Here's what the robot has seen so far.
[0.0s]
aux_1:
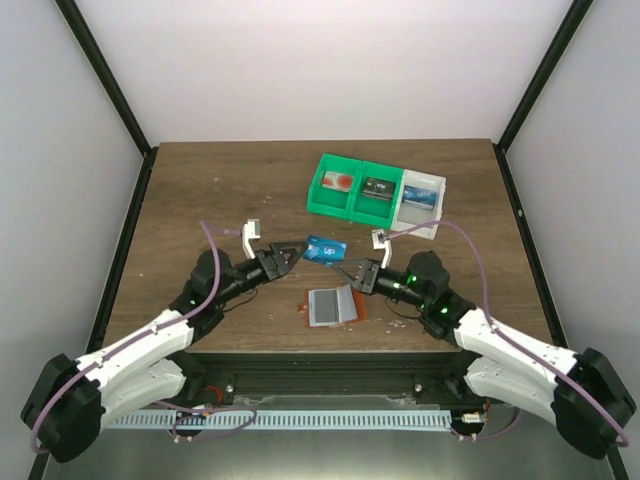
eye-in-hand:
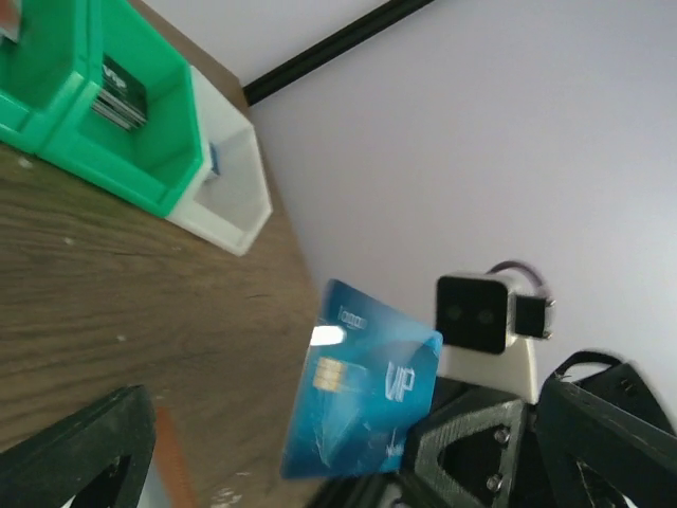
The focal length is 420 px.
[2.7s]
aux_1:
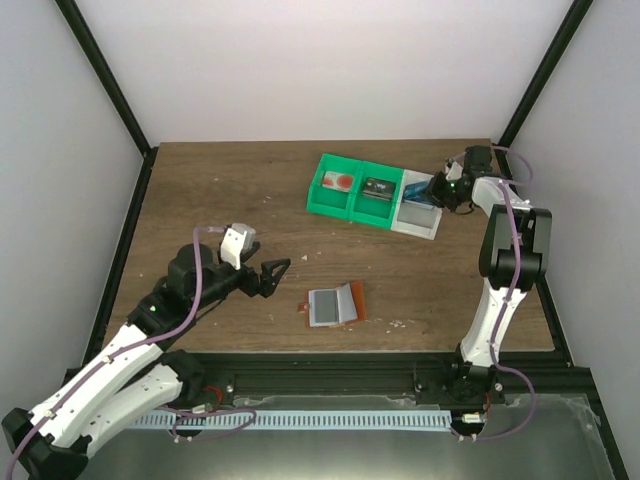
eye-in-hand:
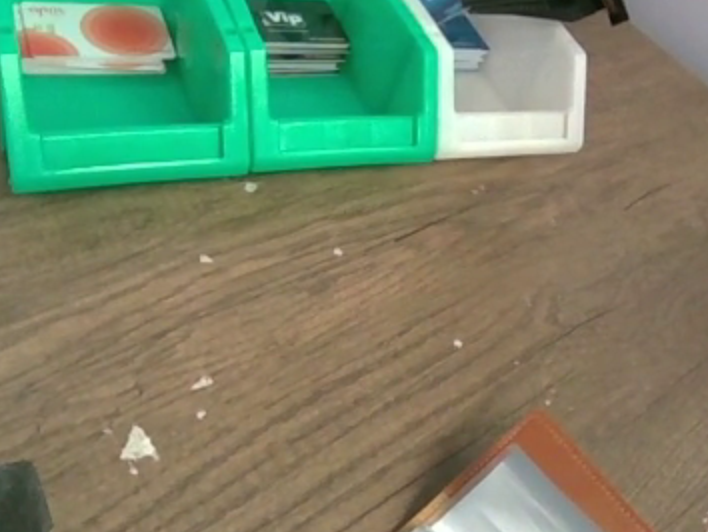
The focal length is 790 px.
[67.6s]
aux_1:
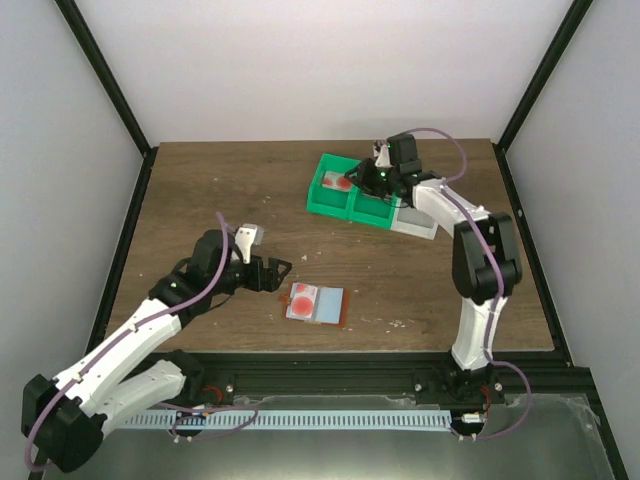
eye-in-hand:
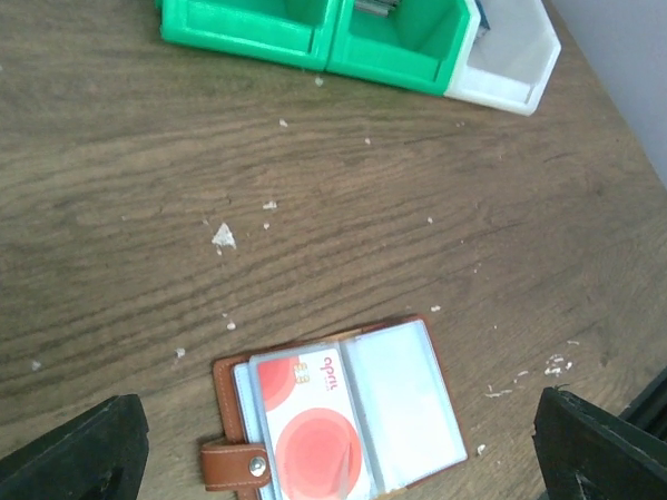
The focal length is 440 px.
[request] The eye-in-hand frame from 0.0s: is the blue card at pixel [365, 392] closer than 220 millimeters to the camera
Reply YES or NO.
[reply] YES.
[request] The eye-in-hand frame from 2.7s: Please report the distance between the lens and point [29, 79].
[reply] 469 millimeters.
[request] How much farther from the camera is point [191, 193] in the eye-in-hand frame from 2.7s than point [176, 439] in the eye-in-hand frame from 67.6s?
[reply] 224 millimeters.
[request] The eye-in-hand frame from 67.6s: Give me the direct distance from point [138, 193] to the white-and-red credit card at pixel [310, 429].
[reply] 176 millimeters.
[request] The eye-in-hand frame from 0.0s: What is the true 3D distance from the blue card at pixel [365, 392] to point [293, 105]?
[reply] 804 millimeters.
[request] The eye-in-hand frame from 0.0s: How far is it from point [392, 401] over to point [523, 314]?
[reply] 114 millimeters.
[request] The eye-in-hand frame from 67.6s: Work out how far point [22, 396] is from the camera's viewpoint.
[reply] 208 millimeters.
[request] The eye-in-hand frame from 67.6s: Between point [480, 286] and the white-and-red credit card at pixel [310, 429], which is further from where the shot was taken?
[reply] Point [480, 286].
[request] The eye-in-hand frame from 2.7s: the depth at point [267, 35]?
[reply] 526 millimeters.
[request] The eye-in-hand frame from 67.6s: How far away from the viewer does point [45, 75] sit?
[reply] 274 millimeters.
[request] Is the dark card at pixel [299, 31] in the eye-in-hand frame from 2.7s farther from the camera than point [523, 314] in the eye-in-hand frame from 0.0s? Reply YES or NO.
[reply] YES.
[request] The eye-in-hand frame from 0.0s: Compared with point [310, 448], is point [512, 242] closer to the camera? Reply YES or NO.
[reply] NO.
